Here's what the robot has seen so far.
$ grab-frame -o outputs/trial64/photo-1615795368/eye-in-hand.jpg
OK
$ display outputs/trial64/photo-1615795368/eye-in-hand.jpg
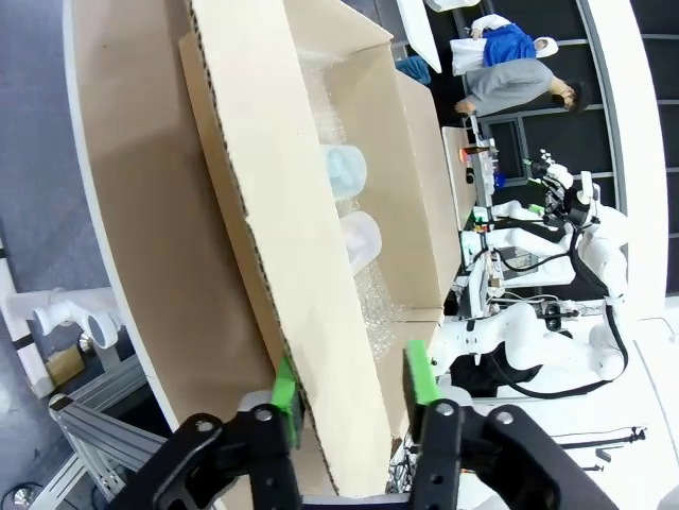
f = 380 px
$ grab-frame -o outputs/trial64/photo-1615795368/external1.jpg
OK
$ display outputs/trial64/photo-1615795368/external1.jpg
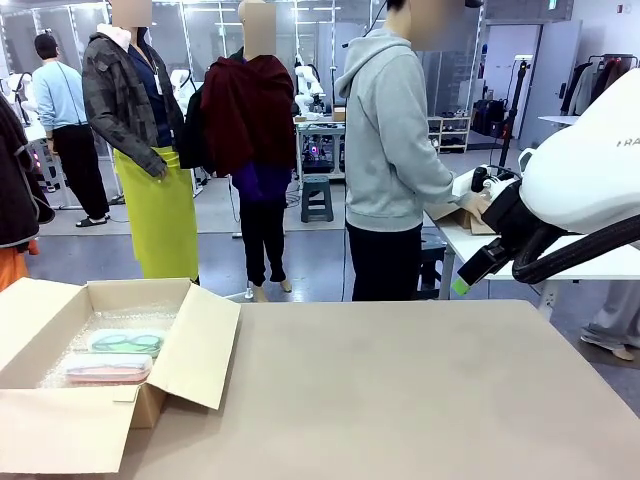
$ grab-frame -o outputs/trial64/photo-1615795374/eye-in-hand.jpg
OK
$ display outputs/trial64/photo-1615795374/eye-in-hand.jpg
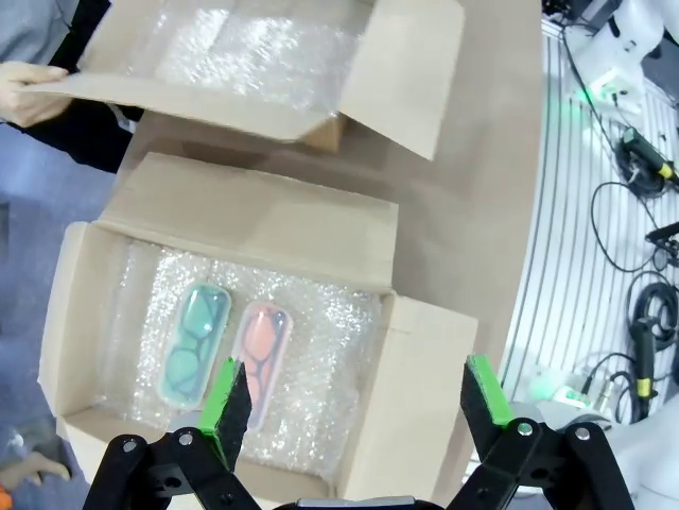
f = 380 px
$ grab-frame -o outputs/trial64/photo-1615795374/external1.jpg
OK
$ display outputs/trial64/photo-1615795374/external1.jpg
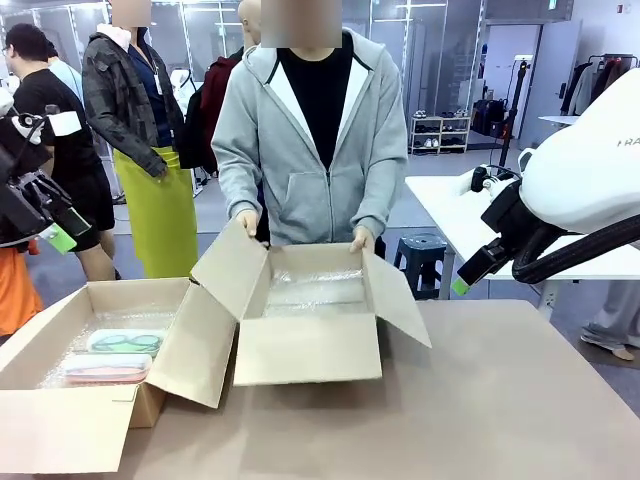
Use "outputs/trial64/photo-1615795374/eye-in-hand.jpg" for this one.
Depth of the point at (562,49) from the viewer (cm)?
73.0 centimetres
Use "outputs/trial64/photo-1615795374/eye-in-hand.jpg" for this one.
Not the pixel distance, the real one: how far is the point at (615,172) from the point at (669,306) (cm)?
33.1 centimetres
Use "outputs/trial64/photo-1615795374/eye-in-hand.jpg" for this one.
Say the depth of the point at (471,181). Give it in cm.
51.1 centimetres
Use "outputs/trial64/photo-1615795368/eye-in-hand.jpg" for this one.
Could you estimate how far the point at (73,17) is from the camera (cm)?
16.3 centimetres
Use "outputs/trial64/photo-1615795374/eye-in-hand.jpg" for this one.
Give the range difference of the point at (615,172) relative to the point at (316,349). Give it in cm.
21.9 centimetres
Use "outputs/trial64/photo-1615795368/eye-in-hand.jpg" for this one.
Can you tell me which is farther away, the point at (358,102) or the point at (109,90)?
The point at (358,102)
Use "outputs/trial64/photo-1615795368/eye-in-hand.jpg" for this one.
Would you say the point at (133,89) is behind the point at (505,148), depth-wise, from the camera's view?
No
